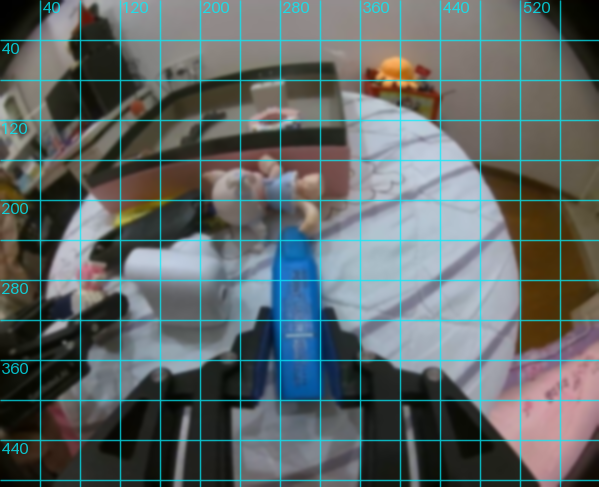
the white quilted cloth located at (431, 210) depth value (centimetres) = 15.5
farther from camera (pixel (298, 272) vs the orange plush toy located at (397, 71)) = orange plush toy located at (397, 71)
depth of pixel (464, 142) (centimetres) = 99.9
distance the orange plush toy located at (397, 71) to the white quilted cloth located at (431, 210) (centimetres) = 92.1
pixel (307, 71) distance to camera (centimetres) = 25.8
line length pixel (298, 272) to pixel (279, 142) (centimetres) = 8.7
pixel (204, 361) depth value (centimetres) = 12.0
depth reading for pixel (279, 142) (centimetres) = 14.0
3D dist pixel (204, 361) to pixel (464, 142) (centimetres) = 159.6
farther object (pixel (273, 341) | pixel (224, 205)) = pixel (224, 205)
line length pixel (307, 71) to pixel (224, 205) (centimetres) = 27.1
